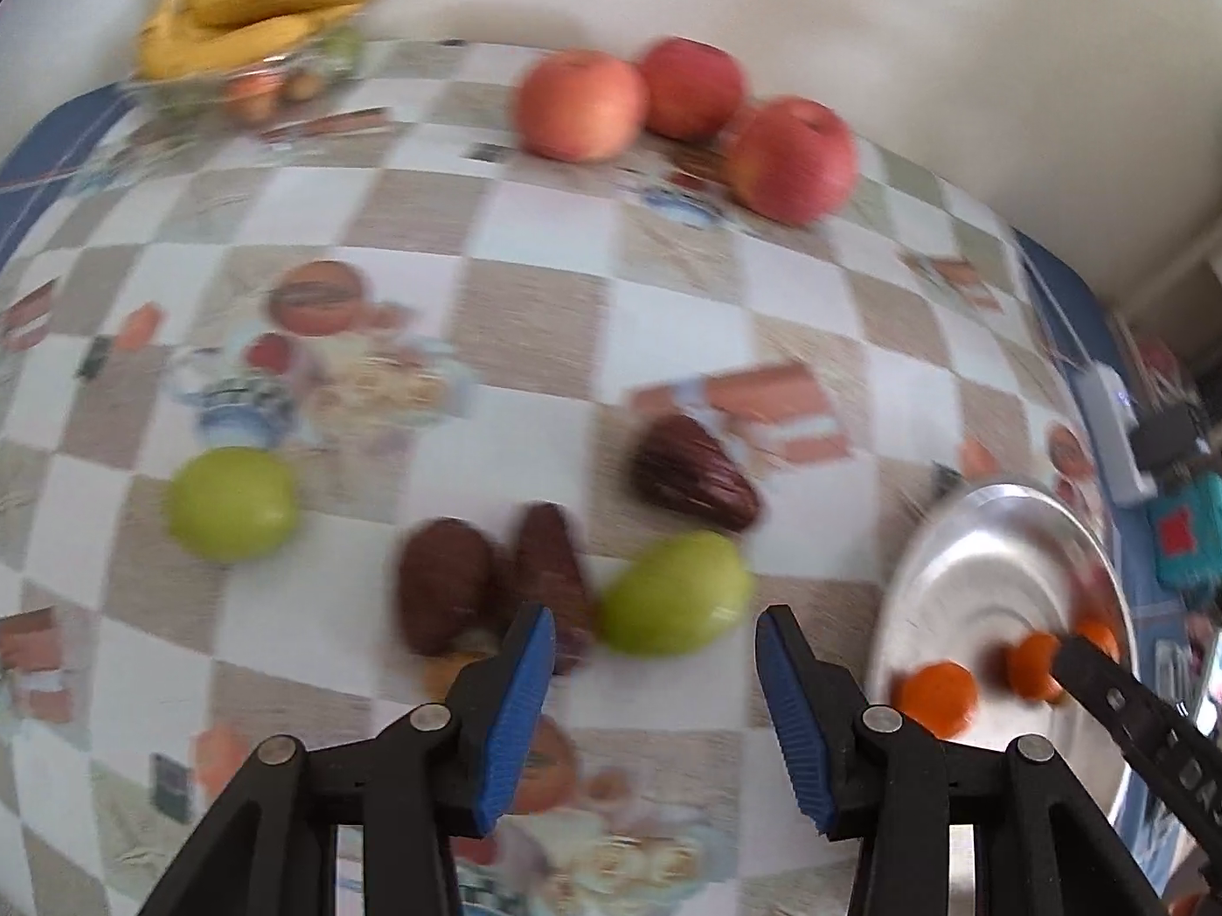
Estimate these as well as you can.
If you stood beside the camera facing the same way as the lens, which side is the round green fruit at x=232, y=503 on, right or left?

Left.

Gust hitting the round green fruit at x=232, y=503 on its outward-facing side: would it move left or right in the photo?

Right.

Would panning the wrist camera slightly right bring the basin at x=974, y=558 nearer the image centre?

Yes.

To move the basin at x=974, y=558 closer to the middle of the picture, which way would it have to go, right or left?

Left.

